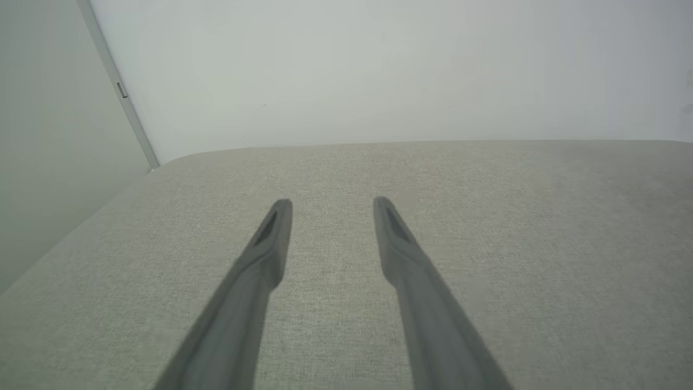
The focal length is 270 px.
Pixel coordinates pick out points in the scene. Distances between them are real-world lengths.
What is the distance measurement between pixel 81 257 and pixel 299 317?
267mm

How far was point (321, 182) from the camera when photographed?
365mm

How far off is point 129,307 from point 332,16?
58.5 cm

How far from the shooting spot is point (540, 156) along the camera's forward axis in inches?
16.08

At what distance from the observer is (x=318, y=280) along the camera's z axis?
0.757ft

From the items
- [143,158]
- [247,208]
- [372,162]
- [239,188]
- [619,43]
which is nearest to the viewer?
[247,208]

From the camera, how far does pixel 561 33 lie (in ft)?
1.767

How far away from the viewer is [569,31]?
536 millimetres

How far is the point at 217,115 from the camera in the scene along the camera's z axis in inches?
26.35

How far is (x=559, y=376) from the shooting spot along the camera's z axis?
0.548ft

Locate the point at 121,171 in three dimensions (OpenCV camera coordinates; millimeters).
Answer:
(-545, -35, 615)

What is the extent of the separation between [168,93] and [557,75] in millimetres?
920

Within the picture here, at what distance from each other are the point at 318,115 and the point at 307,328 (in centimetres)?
54.0

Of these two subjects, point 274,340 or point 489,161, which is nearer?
point 274,340

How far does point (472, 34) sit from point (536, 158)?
12.45 inches

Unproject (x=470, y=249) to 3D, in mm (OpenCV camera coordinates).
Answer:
(116, 60, 250)

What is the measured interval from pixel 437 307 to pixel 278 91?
2.129 feet

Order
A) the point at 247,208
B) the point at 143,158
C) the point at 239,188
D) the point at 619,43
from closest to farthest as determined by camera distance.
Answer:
the point at 247,208, the point at 239,188, the point at 619,43, the point at 143,158

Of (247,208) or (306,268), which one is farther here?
(247,208)

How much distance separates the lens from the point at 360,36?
0.563 metres

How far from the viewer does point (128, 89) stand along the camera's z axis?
0.639 m

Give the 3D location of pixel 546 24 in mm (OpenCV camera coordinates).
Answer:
(412, -337, 533)

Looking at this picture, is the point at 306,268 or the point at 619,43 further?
the point at 619,43
